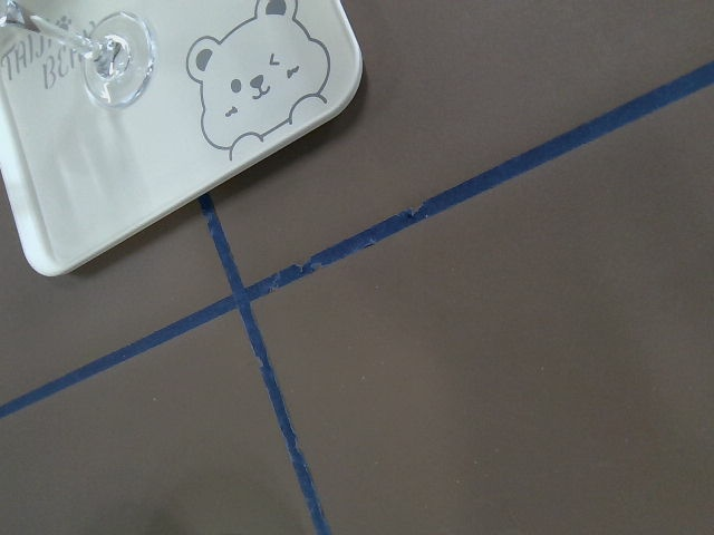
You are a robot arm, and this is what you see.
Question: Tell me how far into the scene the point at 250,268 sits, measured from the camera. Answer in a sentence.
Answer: The camera is 34.6 centimetres from the point at 250,268.

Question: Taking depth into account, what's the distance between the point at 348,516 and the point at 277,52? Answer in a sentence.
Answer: I'd say 29.9 centimetres.

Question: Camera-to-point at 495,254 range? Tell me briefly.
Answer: About 28.7 centimetres from the camera.

